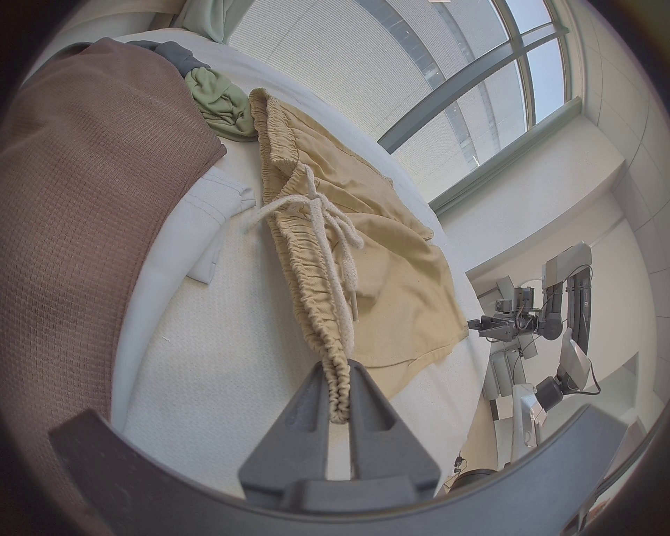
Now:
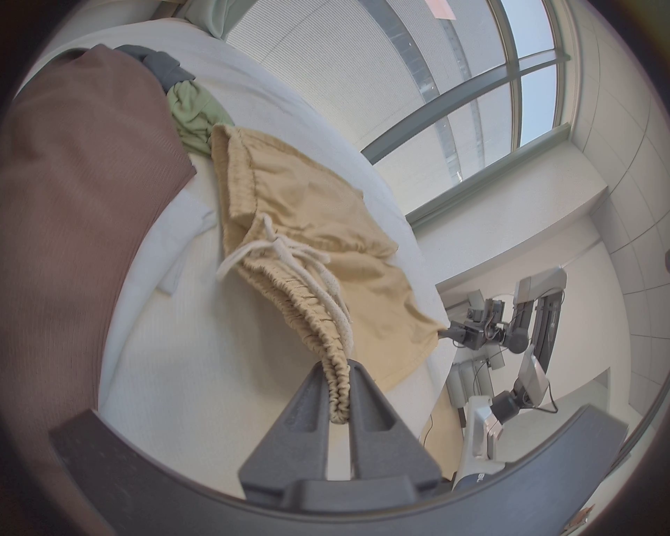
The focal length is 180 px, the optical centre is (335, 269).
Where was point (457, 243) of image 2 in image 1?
[483, 229]
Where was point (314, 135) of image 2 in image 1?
[333, 124]
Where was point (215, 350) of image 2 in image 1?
[267, 352]
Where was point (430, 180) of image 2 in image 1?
[449, 165]
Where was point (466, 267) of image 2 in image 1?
[494, 253]
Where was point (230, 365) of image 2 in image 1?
[287, 369]
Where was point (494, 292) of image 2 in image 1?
[523, 279]
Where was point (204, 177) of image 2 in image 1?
[236, 157]
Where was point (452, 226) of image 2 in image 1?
[476, 212]
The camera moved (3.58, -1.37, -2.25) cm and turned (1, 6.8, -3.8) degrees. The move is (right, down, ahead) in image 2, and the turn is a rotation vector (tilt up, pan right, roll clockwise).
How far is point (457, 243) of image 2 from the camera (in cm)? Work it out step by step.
Match in image 1: (483, 229)
Lens distortion: too large to triangulate
Depth by eye ~ 171.2 cm
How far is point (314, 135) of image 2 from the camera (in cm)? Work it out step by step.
Match in image 1: (333, 124)
Lens distortion: too large to triangulate
Depth by eye ~ 50.8 cm
